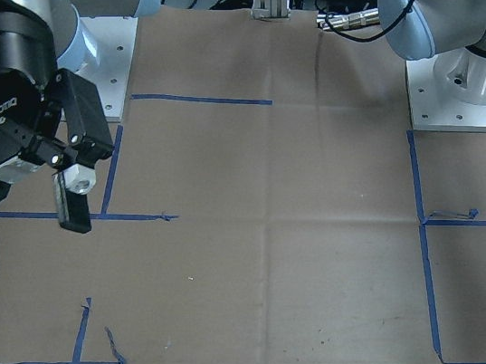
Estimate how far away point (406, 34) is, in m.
0.912
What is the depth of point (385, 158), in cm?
104.4
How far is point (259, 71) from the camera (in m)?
1.123
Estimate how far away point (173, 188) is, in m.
0.994
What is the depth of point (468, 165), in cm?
104.6
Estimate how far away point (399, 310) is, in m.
0.907
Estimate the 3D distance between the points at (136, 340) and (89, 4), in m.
0.509
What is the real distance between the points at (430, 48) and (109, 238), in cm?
55.5
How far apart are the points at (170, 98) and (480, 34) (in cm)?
51.9
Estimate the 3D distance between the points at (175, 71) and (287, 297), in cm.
49.0
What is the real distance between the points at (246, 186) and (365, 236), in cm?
20.6
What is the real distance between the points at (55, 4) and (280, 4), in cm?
68.9
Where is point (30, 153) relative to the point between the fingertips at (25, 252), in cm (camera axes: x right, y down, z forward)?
0.2, -6.6, 0.2
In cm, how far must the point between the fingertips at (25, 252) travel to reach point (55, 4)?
25.6
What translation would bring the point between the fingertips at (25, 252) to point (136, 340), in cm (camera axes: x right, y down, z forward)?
-5.1, 10.6, 44.1
